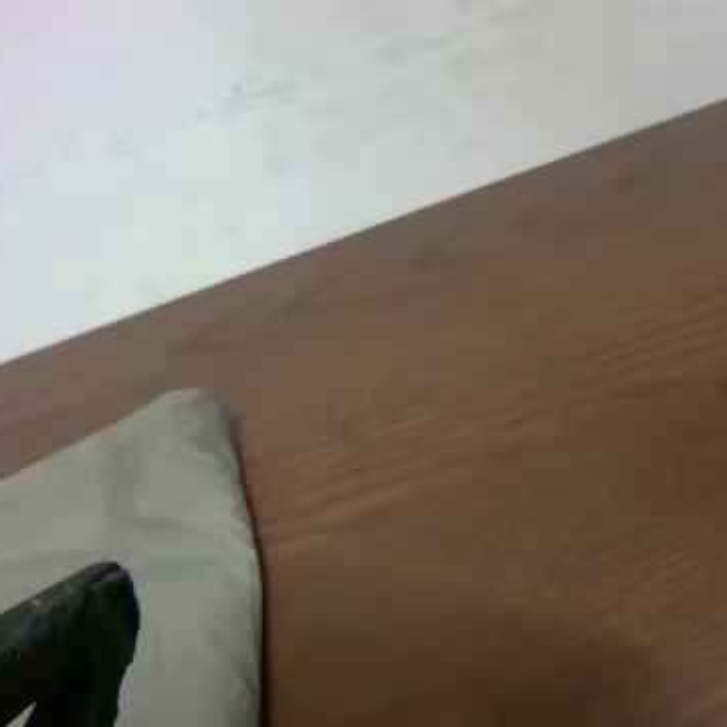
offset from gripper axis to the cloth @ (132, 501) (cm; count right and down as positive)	(-16, 14)
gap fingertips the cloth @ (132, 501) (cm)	29
